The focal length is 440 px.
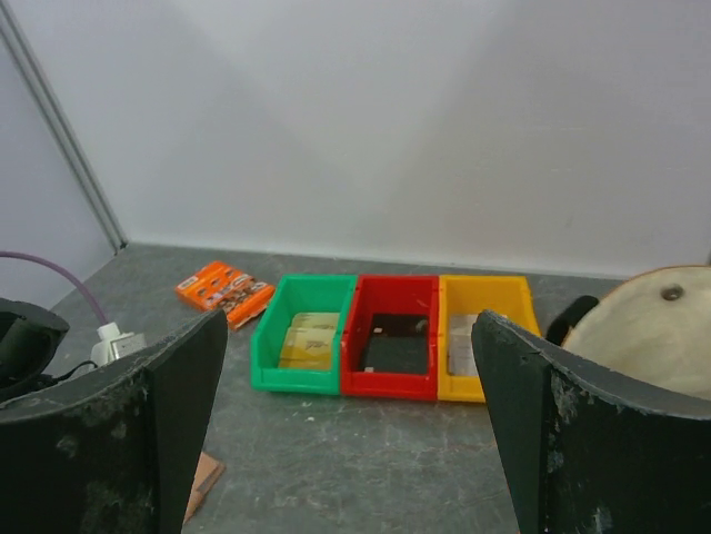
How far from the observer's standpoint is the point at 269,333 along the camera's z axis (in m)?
0.609

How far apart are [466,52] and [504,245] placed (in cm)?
32.3

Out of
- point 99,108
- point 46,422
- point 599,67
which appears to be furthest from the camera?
point 99,108

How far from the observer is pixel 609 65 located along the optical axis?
56.9 cm

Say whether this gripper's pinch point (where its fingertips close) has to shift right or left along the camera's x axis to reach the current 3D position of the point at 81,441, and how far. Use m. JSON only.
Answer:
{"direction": "left", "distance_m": 0.043}

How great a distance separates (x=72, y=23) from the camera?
76.4cm

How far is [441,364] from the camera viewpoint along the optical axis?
523 millimetres

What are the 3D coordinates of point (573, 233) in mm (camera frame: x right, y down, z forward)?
(364, -59, 715)

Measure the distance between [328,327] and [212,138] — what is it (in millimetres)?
432

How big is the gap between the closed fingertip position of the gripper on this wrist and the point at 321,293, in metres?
0.531

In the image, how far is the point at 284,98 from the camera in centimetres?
73.0

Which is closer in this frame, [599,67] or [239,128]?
[599,67]

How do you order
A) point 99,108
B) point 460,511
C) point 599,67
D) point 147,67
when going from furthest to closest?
point 99,108 > point 147,67 > point 599,67 > point 460,511

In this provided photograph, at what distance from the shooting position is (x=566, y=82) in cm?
59.5

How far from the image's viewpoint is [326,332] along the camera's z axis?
0.656m

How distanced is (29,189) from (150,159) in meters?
0.239

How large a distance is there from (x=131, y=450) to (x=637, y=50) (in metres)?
0.694

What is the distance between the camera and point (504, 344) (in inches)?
4.71

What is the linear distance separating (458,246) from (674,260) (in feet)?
1.119

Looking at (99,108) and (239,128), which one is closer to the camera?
(239,128)

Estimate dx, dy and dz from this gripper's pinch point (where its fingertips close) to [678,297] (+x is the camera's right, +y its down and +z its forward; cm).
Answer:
(24.5, 0.4, 17.3)

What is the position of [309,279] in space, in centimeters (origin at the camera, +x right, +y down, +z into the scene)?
(-6.8, 1.7, 67.1)

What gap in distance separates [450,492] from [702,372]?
0.262m

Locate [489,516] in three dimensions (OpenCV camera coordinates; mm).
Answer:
(137, 250, 435)

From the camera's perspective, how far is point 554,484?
3.59 inches

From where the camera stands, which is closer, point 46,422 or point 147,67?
point 46,422

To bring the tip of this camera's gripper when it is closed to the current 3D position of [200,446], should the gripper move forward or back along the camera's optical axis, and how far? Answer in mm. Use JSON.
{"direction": "back", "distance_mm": 24}
